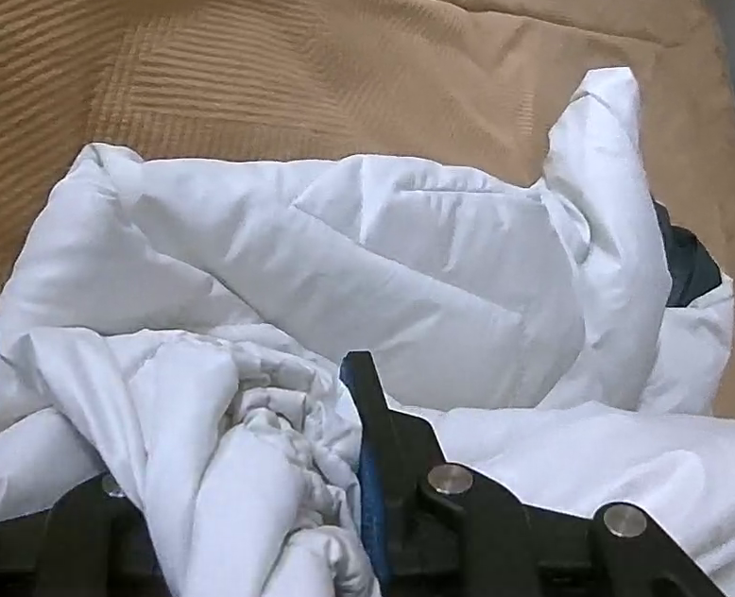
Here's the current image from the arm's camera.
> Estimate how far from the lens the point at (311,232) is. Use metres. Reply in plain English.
The distance from the camera to the point at (311,232) is 0.139 metres.
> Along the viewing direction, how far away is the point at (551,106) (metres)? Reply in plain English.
The estimated depth of the point at (551,106) from the camera is 0.340 metres.
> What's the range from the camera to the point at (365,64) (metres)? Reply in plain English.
The camera sees the point at (365,64) at a depth of 0.211 metres.
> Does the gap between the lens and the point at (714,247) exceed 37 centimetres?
Yes.
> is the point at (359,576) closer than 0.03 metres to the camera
No.
